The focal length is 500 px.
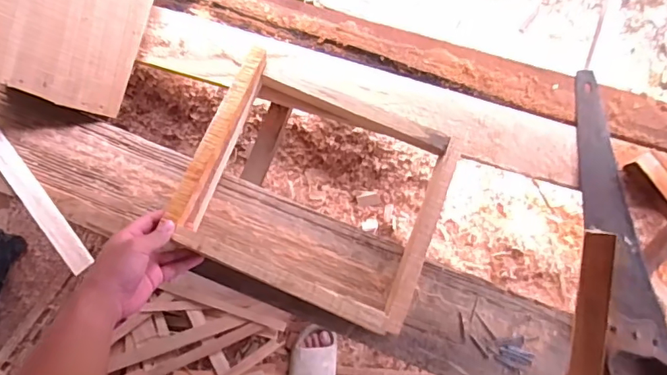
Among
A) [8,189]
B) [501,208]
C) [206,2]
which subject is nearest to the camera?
[8,189]

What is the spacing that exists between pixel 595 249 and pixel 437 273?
0.207 metres

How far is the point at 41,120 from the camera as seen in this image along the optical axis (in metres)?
0.729

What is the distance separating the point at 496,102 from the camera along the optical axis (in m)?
0.797

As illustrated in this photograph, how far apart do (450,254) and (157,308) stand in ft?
2.501

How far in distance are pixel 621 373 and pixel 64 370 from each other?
70.2cm

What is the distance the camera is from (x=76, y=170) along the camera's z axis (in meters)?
0.719

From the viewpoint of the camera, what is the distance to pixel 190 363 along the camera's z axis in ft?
4.157

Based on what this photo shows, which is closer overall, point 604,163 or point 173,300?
point 604,163

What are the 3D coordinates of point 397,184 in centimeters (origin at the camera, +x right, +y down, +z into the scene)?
(14.6, -0.6, 116.9)

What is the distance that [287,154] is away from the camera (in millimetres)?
1143

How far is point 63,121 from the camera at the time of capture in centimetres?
73.7

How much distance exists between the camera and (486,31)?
6.988 feet

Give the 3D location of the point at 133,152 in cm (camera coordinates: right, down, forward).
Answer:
(-29.9, -5.2, 73.3)

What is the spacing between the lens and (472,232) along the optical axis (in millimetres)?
1246

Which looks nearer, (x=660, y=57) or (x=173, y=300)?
(x=173, y=300)

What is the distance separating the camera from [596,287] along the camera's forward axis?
63.4cm

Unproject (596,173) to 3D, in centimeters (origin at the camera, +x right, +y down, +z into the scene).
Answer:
(39.8, -2.2, 77.8)

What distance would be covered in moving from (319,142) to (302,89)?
1.213 feet

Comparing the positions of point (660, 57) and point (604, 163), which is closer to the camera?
point (604, 163)

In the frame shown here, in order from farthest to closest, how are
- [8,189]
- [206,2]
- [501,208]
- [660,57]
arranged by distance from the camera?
[660,57] → [501,208] → [206,2] → [8,189]

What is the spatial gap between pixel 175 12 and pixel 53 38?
0.185 m

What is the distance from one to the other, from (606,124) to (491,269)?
1.747ft
